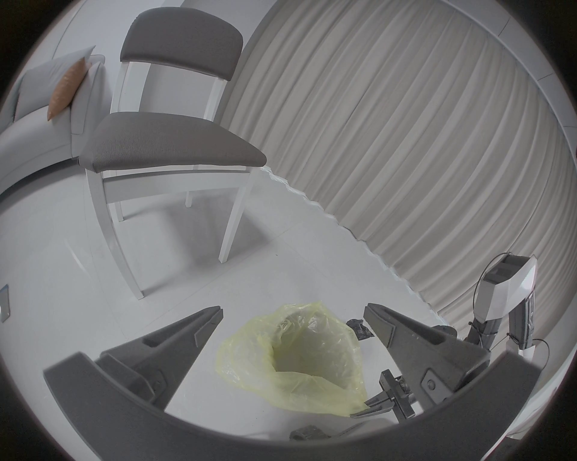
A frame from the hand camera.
depth of pixel (384, 175) -> ~106.3 cm
Give me the range from the camera to pixel (311, 168). -> ~136.2 cm
how much deeper in the frame is pixel (298, 111) than pixel (209, 109) -> ~78.8 cm
